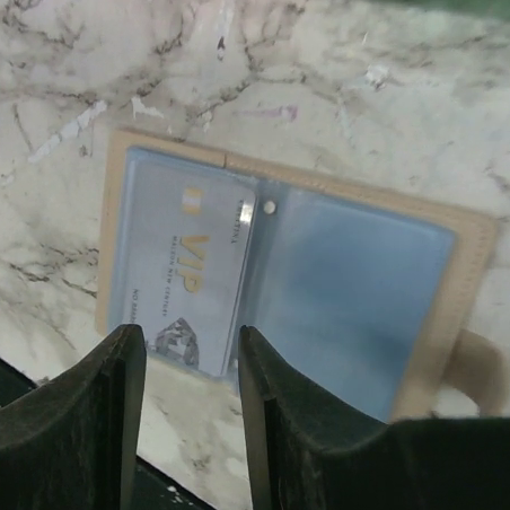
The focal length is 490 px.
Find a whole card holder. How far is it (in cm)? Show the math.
Location: (262, 245)
Edges: (102, 237), (463, 323)
Apparent size = sqrt((463 - 102)**2 + (323 - 237)**2) = 371 px
Real size ~ 16.2 cm
Depth = focal length * real size / apparent size = 490 * 16.2 / 371 = 21.4 cm
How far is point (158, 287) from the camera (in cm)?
22.2
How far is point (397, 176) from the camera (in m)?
0.17
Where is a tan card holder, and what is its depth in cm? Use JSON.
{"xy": [455, 358], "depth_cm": 17.7}
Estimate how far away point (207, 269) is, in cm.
20.8
